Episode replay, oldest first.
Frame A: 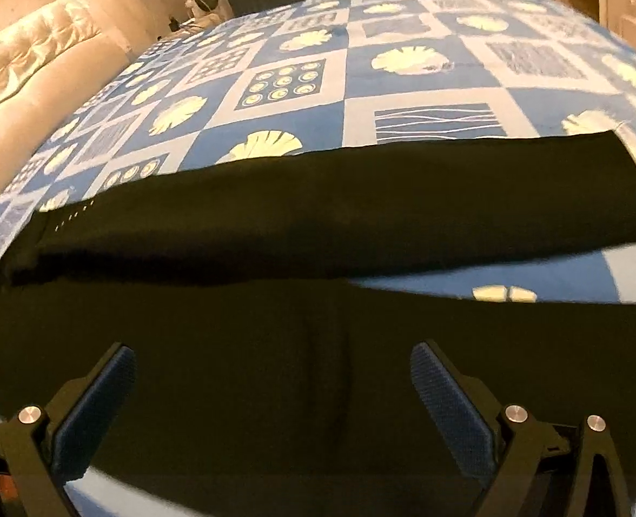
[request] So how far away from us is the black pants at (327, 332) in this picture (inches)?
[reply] ~8.4 inches
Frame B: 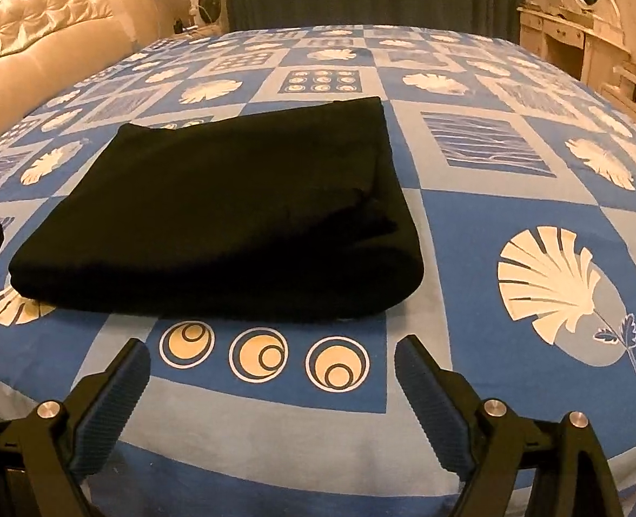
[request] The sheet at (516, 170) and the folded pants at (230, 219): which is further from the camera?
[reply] the sheet
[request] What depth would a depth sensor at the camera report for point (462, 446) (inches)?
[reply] ~2.6 inches
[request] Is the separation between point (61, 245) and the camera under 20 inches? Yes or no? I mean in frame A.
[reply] yes
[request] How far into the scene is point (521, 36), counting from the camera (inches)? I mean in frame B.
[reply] ~82.5 inches
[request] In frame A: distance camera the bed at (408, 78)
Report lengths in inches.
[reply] ~16.6 inches
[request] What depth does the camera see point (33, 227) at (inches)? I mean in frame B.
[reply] ~11.3 inches
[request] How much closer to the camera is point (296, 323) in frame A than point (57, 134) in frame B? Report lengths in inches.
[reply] 12.5 inches
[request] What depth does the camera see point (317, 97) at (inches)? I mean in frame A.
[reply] ~17.6 inches
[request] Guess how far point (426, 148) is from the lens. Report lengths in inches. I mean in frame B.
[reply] ~13.9 inches
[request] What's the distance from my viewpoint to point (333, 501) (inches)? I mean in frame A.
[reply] ~5.8 inches
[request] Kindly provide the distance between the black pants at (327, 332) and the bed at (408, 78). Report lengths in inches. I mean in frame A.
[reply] ~15.4 inches
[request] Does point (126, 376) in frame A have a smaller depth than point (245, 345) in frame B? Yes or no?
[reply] yes
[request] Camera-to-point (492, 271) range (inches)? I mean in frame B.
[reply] ~8.8 inches
